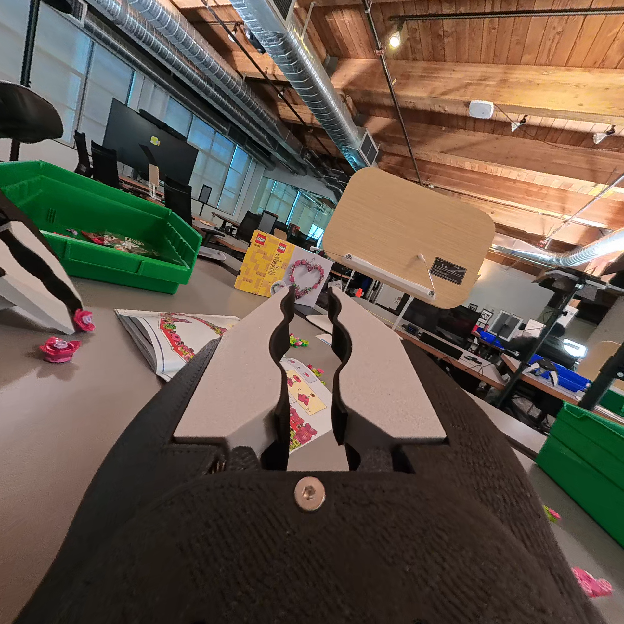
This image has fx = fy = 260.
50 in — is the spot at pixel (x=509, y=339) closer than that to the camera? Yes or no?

No

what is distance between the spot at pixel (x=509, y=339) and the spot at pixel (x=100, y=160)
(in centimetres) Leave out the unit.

498.8

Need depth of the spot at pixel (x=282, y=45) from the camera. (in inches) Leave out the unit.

102.8

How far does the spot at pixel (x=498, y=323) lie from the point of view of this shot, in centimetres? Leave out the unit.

313.9

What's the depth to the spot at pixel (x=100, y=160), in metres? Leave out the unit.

2.787

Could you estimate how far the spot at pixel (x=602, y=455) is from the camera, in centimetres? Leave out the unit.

31.8

